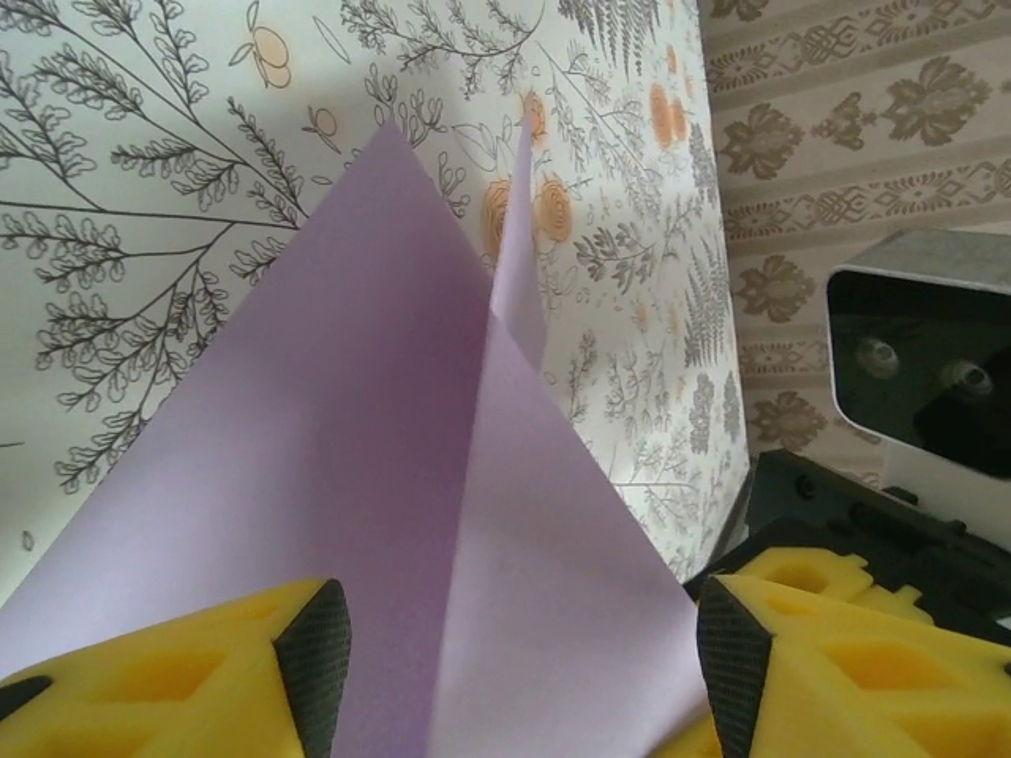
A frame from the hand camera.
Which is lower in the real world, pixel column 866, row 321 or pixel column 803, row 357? pixel column 803, row 357
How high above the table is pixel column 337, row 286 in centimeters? 0.0
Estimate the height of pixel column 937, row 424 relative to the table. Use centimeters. 13.0
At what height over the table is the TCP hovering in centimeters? 7.3
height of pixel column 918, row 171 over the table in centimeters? 14.4
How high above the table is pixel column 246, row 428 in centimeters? 0.0
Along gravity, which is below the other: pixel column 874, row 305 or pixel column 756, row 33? pixel column 756, row 33
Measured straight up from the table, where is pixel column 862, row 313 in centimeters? 11.7
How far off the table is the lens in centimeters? 12.4
